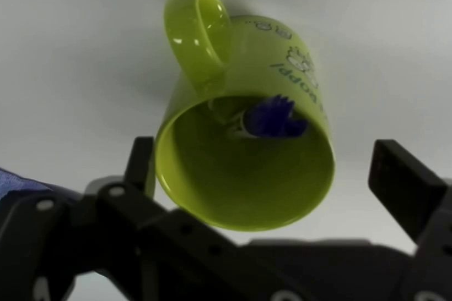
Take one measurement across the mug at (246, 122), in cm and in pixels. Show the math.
Physical size: about 12.4 cm
Endpoints: (237, 230), (255, 16)
Apparent size = sqrt((255 - 237)^2 + (230 - 16)^2) = 215 px
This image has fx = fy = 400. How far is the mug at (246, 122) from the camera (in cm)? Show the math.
Depth = focal length * physical size / apparent size = 400 * 12.4 / 215 = 23.1 cm
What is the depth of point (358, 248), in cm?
9.5
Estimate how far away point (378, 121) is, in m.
0.283
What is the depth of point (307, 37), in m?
0.257
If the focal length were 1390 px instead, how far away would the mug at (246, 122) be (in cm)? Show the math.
Depth = focal length * physical size / apparent size = 1390 * 12.4 / 215 = 80.2 cm
